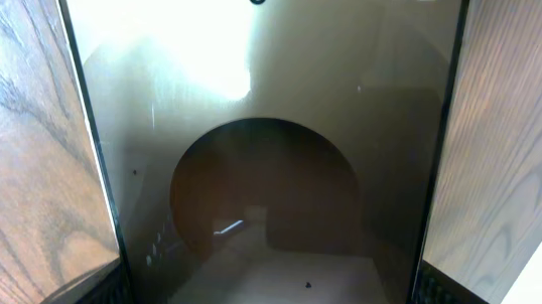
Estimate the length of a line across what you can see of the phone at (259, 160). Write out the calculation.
True span ≈ 8.8 cm
Edges: (98, 160), (438, 160)
Apparent span = 438 − 98 = 340 px
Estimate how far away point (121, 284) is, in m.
0.09
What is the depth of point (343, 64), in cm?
7.5
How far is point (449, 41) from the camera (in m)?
0.07
